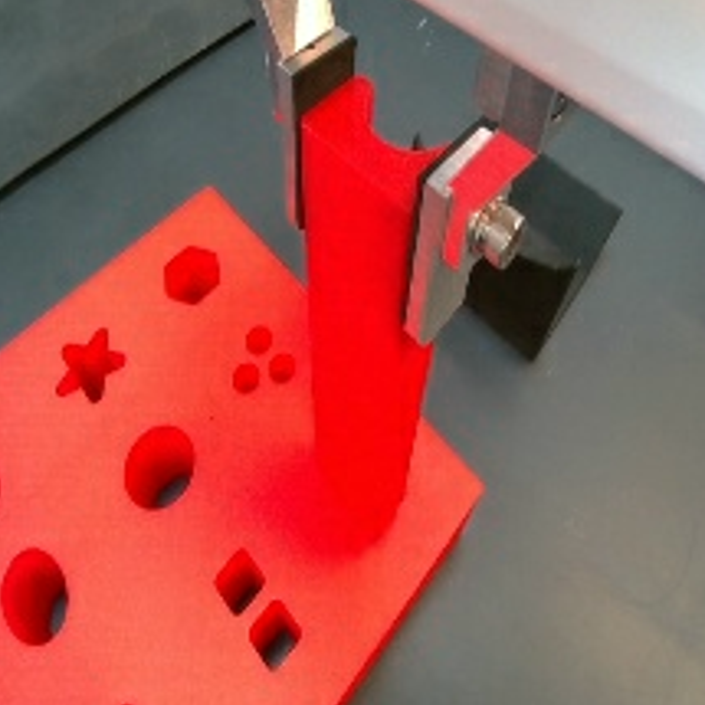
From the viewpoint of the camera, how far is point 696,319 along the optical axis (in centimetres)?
37.7

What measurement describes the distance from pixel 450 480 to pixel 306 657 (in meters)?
0.096

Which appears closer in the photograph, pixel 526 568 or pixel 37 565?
pixel 37 565

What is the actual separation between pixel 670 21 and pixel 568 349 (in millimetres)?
321

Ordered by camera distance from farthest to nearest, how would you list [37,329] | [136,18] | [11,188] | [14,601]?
[136,18], [11,188], [37,329], [14,601]

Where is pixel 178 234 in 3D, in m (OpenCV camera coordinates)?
(-0.112, -0.057, 0.327)

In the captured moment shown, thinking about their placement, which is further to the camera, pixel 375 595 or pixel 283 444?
pixel 283 444

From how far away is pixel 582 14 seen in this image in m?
0.068

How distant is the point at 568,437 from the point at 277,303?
19.6cm

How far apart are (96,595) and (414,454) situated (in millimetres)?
161

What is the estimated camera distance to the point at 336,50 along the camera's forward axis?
12.9 cm

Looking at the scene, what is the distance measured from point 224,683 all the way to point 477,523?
158 millimetres

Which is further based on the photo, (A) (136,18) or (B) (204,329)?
(A) (136,18)

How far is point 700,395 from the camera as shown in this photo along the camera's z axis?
0.349 metres

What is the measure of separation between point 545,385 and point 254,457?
20.1 cm

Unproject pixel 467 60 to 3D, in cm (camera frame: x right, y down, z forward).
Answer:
(11.1, -21.2, 49.9)

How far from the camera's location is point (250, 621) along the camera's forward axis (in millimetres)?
229

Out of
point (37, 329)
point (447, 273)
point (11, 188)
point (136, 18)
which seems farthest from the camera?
point (136, 18)

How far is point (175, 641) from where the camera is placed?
0.224 meters

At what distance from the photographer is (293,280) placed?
1.031ft

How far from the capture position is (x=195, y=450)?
0.264 m

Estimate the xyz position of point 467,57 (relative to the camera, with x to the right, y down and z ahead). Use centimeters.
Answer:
(11.2, -21.6, 50.2)

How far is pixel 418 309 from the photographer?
12.5 centimetres
